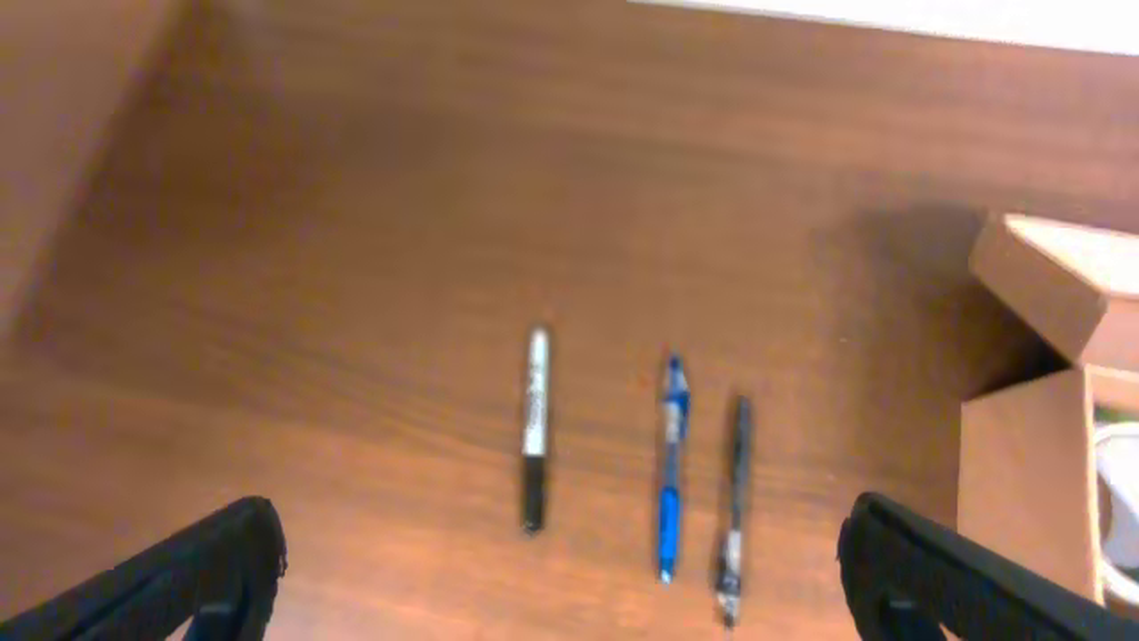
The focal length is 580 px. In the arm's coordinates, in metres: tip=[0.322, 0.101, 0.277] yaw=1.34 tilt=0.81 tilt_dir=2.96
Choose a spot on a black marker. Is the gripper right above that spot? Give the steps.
Black marker: pixel (533, 428)
Spot straight below the gripper: (592, 535)
Error right in the image ≈ -0.039 m
Error up in the image ≈ 0.067 m
Image right, in the arm's axes = (cos(yaw), sin(yaw)) = (cos(1.34), sin(1.34)) = (0.229, 0.973)
Image up, in the arm's axes = (-sin(yaw), cos(yaw)) = (-0.973, 0.229)
Move = error right * image right + error up * image up = -0.039 * (0.229, 0.973) + 0.067 * (-0.973, 0.229) = (-0.074, -0.023) m
Target = tip + move = (0.322, 0.101) + (-0.074, -0.023) = (0.248, 0.078) m
Distance to move = sqrt((-0.074)^2 + (-0.023)^2) = 0.077 m
Lined up (within 0.02 m)? 0.077 >= 0.02, so no
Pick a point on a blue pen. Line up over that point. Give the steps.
Blue pen: pixel (671, 467)
Spot straight below the gripper: (592, 535)
Error right in the image ≈ 0.052 m
Error up in the image ≈ 0.041 m
Image right, in the arm's axes = (cos(yaw), sin(yaw)) = (cos(1.34), sin(1.34)) = (0.229, 0.973)
Image up, in the arm's axes = (-sin(yaw), cos(yaw)) = (-0.973, 0.229)
Move = error right * image right + error up * image up = 0.052 * (0.229, 0.973) + 0.041 * (-0.973, 0.229) = (-0.028, 0.060) m
Target = tip + move = (0.322, 0.101) + (-0.028, 0.060) = (0.294, 0.161) m
Distance to move = sqrt((-0.028)^2 + 0.060^2) = 0.066 m
Lined up before moving (within 0.02 m)? 0.066 >= 0.02, so no
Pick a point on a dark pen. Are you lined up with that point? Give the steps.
Dark pen: pixel (734, 508)
Spot straight below the gripper: (592, 535)
Error right in the image ≈ 0.091 m
Error up in the image ≈ 0.016 m
Image right, in the arm's axes = (cos(yaw), sin(yaw)) = (cos(1.34), sin(1.34)) = (0.229, 0.973)
Image up, in the arm's axes = (-sin(yaw), cos(yaw)) = (-0.973, 0.229)
Move = error right * image right + error up * image up = 0.091 * (0.229, 0.973) + 0.016 * (-0.973, 0.229) = (0.005, 0.092) m
Target = tip + move = (0.322, 0.101) + (0.005, 0.092) = (0.327, 0.193) m
Distance to move = sqrt(0.005^2 + 0.092^2) = 0.092 m
Lined up (within 0.02 m)? 0.092 >= 0.02, so no
